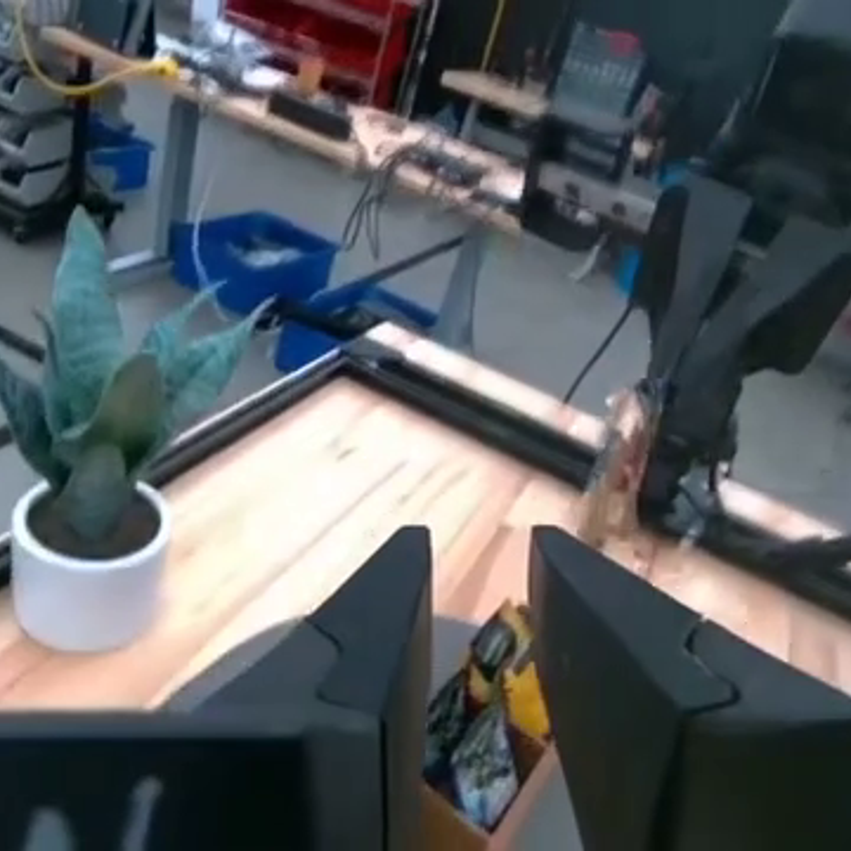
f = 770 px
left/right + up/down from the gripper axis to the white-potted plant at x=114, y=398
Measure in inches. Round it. 6 in left, then 2 in down
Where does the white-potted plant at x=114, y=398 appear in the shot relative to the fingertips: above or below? above
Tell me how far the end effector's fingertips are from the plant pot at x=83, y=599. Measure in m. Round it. about 0.41 m
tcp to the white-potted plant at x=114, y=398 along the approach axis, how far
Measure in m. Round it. about 0.26 m
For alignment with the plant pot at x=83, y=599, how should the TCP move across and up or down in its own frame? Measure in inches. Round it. 8 in left, then 8 in down
